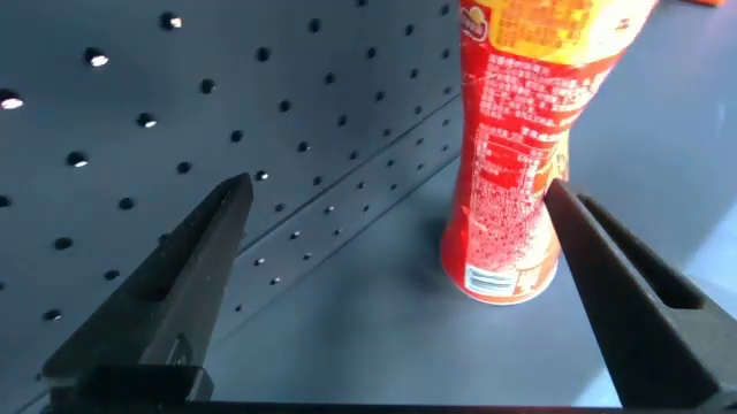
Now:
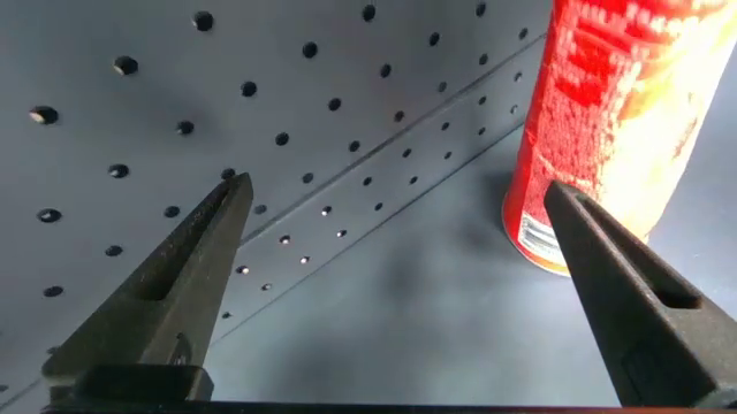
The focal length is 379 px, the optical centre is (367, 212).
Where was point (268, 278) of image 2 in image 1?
[242, 300]
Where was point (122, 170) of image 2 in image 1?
[128, 204]
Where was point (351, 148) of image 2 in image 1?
[314, 183]
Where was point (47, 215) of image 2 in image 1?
[60, 244]
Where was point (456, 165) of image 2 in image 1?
[399, 196]
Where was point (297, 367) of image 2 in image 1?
[271, 378]
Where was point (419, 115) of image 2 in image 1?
[370, 154]
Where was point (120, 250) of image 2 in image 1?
[117, 274]
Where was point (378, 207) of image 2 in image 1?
[336, 233]
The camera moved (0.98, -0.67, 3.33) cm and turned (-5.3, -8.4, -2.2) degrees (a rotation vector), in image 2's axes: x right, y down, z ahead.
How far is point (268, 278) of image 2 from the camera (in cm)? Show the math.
Same point in image 1: (242, 300)
Lens distortion: small
With the camera's turn undone = (242, 300) rotated by (5.3, 8.4, 2.2) degrees = (300, 258)
Shift in x = 300 − 268 = 32 px
Pixels from centre = 300 − 367 = -67 px
Depth = (focal length × move right − pixels from centre × move ahead) ÷ shift = (379 × 0.98 − (-67) × 3.33) ÷ 32 = (371.42 − (-223.11)) ÷ 32 = 594.53 ÷ 32 = 18.6 cm
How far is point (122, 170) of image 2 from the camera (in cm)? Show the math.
Same point in image 1: (128, 204)
Lens distortion: small
With the camera's turn undone = (128, 204) rotated by (5.3, 8.4, 2.2) degrees = (199, 163)
Shift in x = 199 − 122 = 77 px
Pixels from centre = 199 − 367 = -168 px
Depth = (focal length × move right − pixels from centre × move ahead) ÷ shift = (379 × 0.98 − (-168) × 3.33) ÷ 77 = (371.42 − (-559.44)) ÷ 77 = 930.86 ÷ 77 = 12.1 cm
